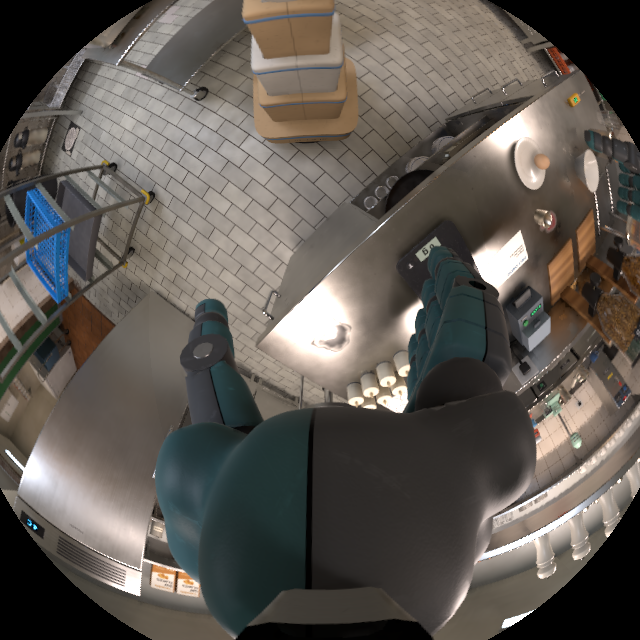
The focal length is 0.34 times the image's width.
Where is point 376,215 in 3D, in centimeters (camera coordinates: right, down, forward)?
(21.4, -39.6, 74.2)

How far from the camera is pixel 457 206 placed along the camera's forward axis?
0.36 metres

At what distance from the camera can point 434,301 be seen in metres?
0.13

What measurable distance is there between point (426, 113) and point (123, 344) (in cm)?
236.8

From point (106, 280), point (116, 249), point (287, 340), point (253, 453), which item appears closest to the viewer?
point (253, 453)

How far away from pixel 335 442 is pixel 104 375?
1.49 m

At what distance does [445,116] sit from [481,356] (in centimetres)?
161.9

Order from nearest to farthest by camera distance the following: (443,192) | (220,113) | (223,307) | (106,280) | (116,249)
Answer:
(223,307) < (443,192) < (220,113) < (116,249) < (106,280)

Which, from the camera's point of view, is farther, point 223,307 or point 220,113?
point 220,113

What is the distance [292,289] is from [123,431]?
3.898 ft

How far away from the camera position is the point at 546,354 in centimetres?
46.0

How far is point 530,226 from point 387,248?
451 millimetres

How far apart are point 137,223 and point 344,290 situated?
1.69 metres

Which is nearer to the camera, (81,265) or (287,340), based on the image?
(287,340)

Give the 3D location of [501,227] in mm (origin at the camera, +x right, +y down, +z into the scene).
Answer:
(449, -229, 372)

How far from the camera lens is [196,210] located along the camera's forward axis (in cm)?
112.7

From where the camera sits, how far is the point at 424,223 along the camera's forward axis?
389 millimetres

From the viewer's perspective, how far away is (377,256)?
1.432 ft

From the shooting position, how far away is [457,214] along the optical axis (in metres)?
0.37

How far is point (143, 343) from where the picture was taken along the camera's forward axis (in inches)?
44.15

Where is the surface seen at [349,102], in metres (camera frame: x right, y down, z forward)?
(0.141, -1.037, 0.660)

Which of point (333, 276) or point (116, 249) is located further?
point (116, 249)

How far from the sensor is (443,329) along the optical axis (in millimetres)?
61
